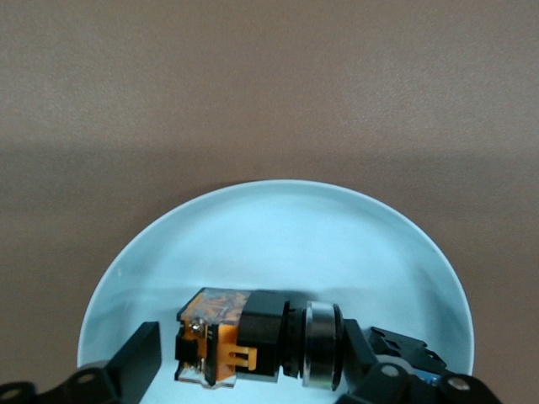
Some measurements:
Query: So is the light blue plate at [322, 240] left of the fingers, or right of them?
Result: Right, I think.
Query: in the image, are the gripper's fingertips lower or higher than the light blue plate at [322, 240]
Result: The gripper's fingertips are lower in the image.
